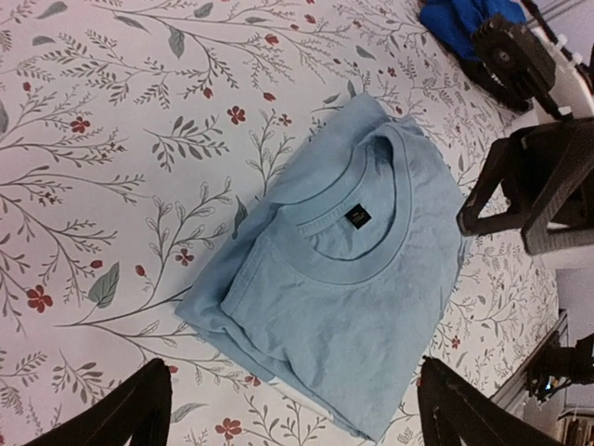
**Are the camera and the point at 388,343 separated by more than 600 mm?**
no

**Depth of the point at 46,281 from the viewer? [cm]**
16.2 cm

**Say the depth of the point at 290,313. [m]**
0.218 m

